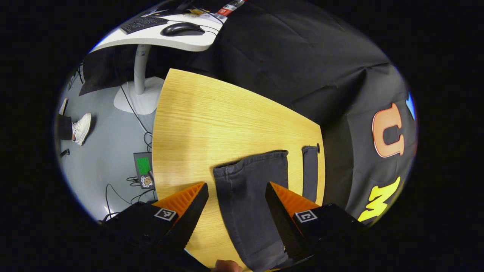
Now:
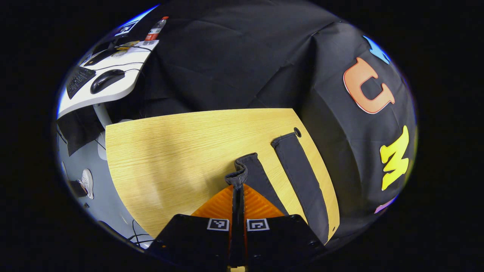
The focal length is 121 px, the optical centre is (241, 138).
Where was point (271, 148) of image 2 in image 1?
[300, 152]
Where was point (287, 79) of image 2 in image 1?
[326, 98]
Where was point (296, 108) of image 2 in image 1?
[322, 127]
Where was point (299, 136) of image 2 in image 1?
[318, 152]
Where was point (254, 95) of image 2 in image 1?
[291, 100]
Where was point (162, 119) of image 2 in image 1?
[234, 89]
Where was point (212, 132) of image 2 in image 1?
[269, 120]
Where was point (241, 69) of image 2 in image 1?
[291, 73]
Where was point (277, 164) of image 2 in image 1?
[300, 169]
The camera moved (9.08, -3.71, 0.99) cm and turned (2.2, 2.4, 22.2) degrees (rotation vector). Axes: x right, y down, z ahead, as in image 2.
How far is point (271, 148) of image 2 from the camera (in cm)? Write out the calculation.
In image 1: (300, 152)
Lens distortion: too large to triangulate
Depth ~ 32.8 cm
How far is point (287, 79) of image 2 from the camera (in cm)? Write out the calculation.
In image 1: (326, 98)
Lens distortion: too large to triangulate
Depth ~ 62.0 cm
